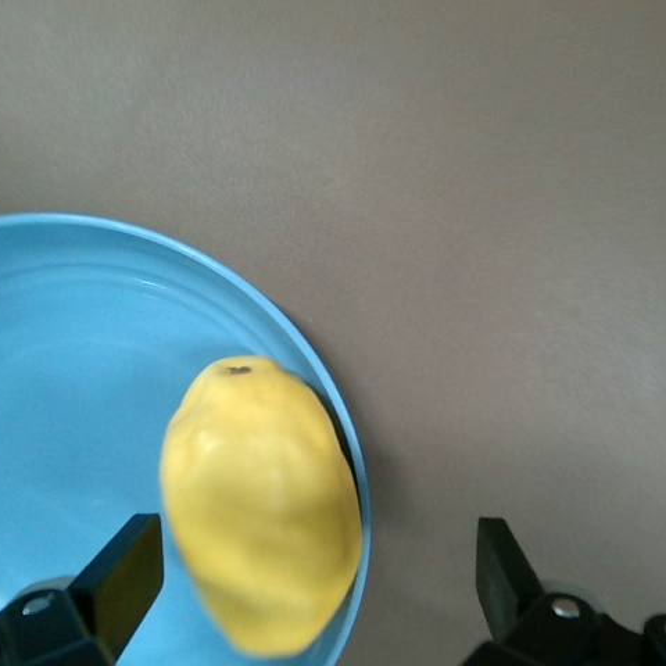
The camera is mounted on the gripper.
Horizontally in the image, the light-blue plate at (38,403) is, relative to the potato, to the left.
The vertical direction in the image that takes the gripper toward the light-blue plate at (38,403) is up.
Gripper direction (vertical, image) to get closer to the potato: up.
